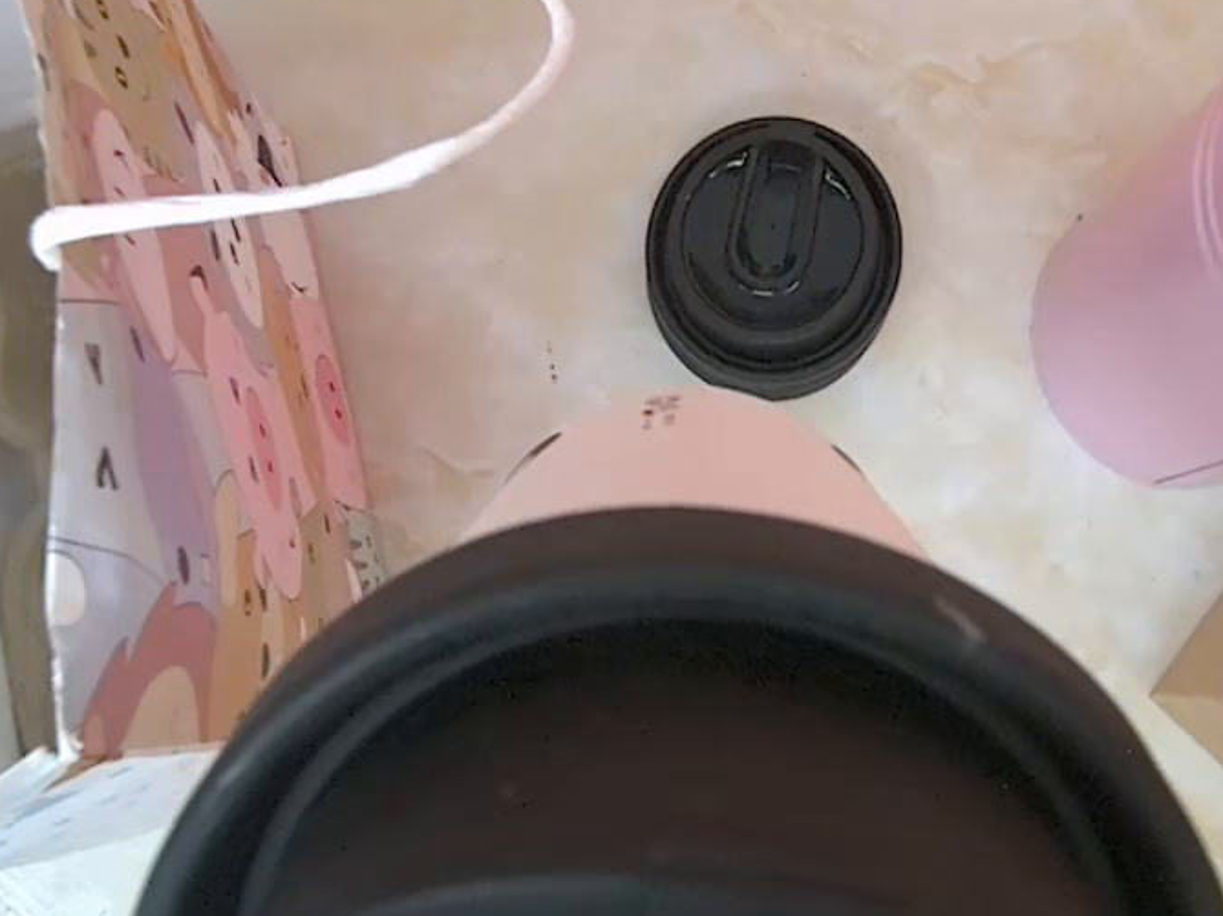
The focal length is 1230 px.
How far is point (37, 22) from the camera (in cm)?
19.7
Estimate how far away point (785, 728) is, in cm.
8.0
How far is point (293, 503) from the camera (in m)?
0.306
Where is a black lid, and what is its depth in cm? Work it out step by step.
Position in the image: (772, 233)
Edge pixels: (650, 225), (897, 287)
Span in the image = √((897 − 650)² + (287 − 225)²) = 255 px
Physical span ≈ 8.5 cm
Distance = focal length × physical span / span in the image = 1230 × 8.5 / 255 = 41.0 cm
